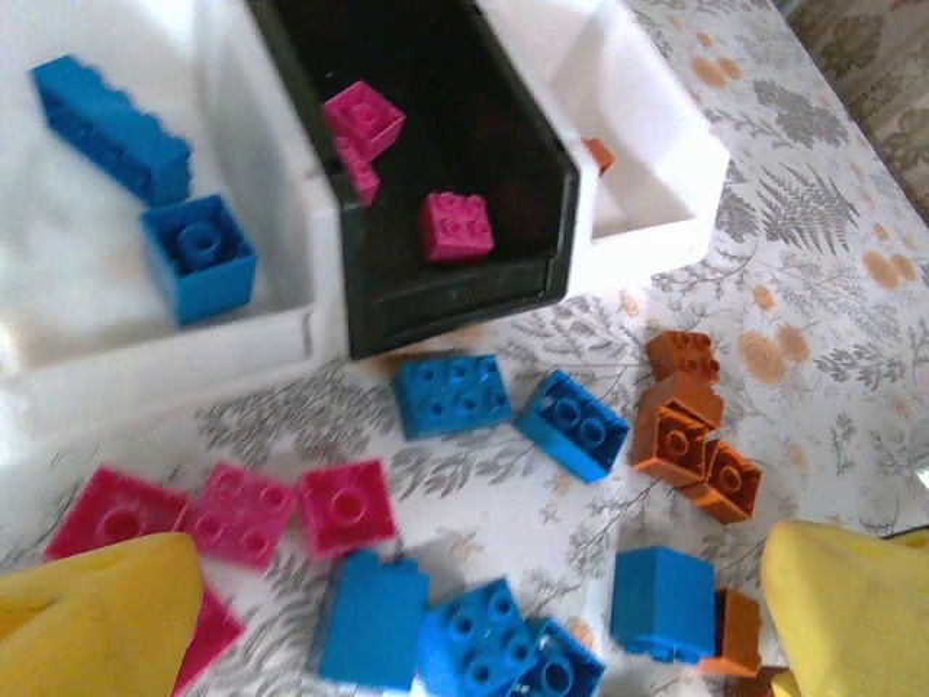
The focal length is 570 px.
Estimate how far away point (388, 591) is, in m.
0.197
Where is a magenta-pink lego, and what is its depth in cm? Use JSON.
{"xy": [237, 522], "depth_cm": 19.8}
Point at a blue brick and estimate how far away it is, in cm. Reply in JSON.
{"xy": [201, 260], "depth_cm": 21.2}
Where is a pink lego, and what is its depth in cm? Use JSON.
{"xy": [346, 497], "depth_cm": 21.7}
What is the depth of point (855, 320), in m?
0.447
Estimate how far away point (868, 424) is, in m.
0.397
